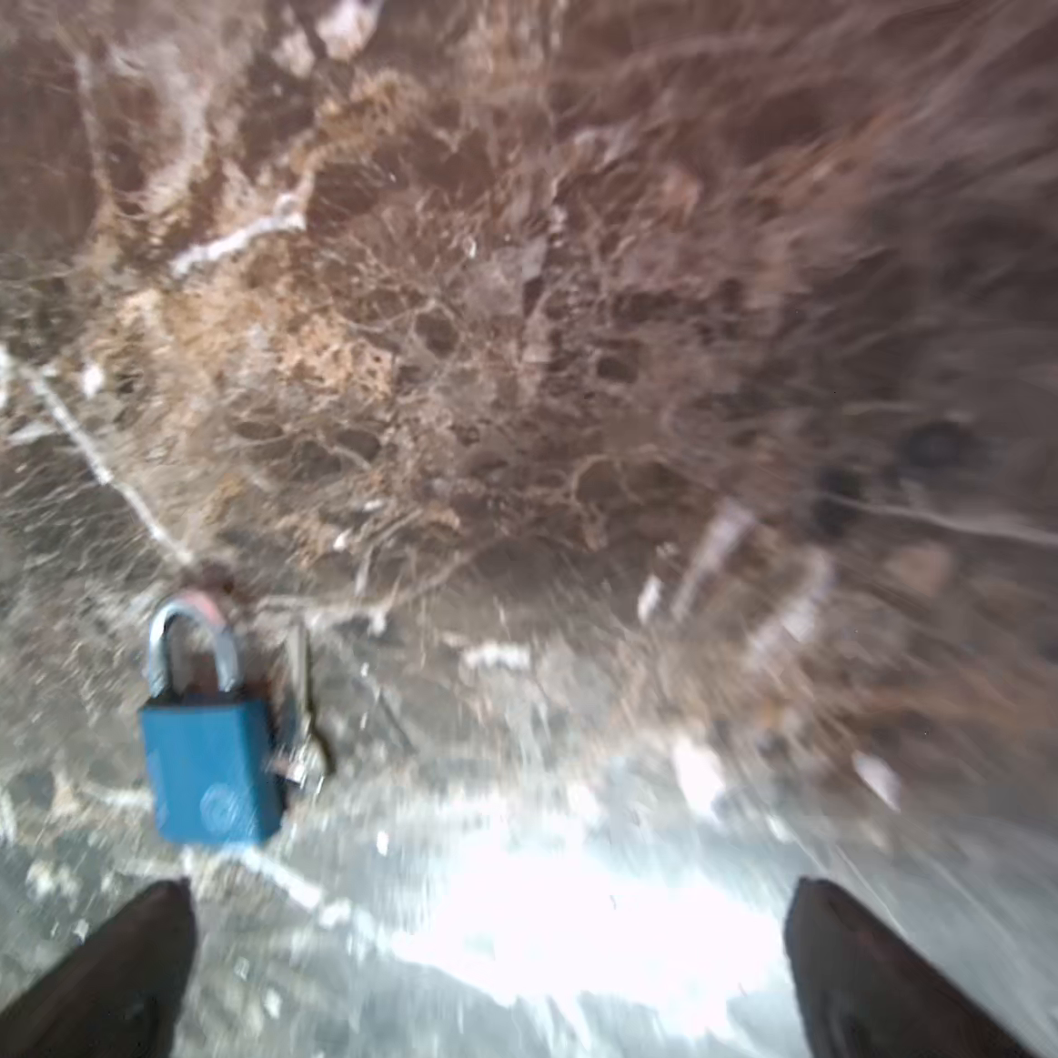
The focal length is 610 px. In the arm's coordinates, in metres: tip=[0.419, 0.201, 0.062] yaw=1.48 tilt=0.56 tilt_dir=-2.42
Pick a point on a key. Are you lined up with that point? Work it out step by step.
Key: pixel (305, 729)
Going straight down, the gripper lands at: (564, 793)
Offset right in the picture ≈ -0.069 m
Offset up in the picture ≈ 0.005 m
Picture right, in the arm's axes = (cos(yaw), sin(yaw)) = (cos(1.48), sin(1.48)) = (0.091, 0.996)
Picture up, in the arm's axes = (-sin(yaw), cos(yaw)) = (-0.996, 0.091)
Move = offset right · picture right + offset up · picture up = -0.069 · (0.091, 0.996) + 0.005 · (-0.996, 0.091) = (-0.011, -0.068) m
Target = tip + move = (0.419, 0.201) + (-0.011, -0.068) = (0.408, 0.133) m
Distance to move = √((-0.011)² + (-0.068)²) = 0.069 m
Lined up (within 0.02 m)? 0.069 ≥ 0.02, so no
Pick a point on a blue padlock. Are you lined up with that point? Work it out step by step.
Blue padlock: pixel (209, 765)
Going straight down, the gripper lands at: (564, 793)
Offset right in the picture ≈ -0.088 m
Offset up in the picture ≈ -0.002 m
Picture right, in the arm's axes = (cos(yaw), sin(yaw)) = (cos(1.48), sin(1.48)) = (0.091, 0.996)
Picture up, in the arm's axes = (-sin(yaw), cos(yaw)) = (-0.996, 0.091)
Move = offset right · picture right + offset up · picture up = -0.088 · (0.091, 0.996) + (-0.002) · (-0.996, 0.091) = (-0.006, -0.088) m
Target = tip + move = (0.419, 0.201) + (-0.006, -0.088) = (0.413, 0.113) m
Distance to move = √((-0.006)² + (-0.088)²) = 0.088 m
Lined up (within 0.02 m)? 0.088 ≥ 0.02, so no
